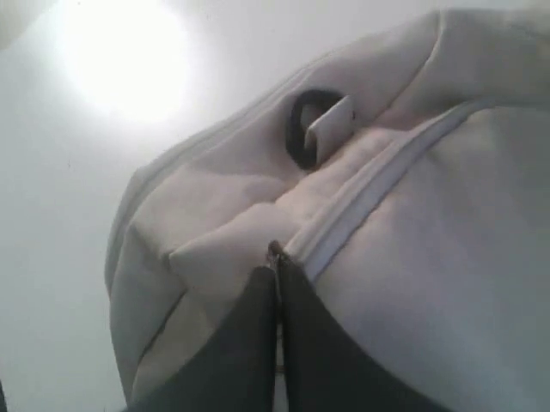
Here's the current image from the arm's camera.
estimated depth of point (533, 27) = 218mm.
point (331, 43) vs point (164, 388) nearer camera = Point (164, 388).
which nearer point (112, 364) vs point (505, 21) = Point (505, 21).
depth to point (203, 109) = 485mm.
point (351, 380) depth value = 67mm.
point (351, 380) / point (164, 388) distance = 29mm.
